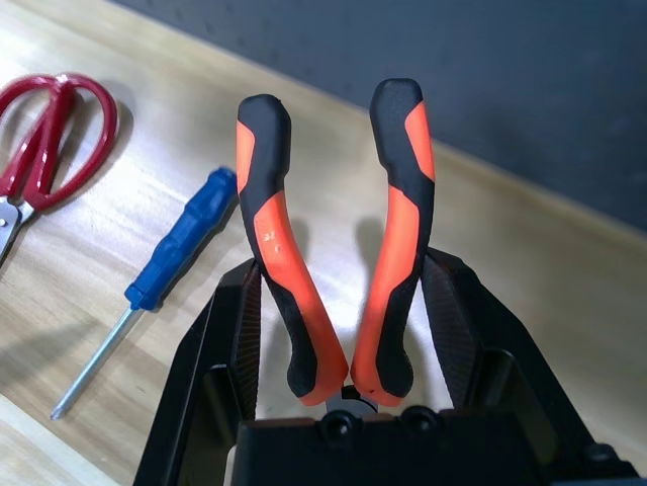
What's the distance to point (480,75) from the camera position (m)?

Roughly 0.165 metres.

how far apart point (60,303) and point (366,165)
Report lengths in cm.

Around 18.8 centimetres.

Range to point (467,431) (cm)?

It's 6.2 centimetres away.

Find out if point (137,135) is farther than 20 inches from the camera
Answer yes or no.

No

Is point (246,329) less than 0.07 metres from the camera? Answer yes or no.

No

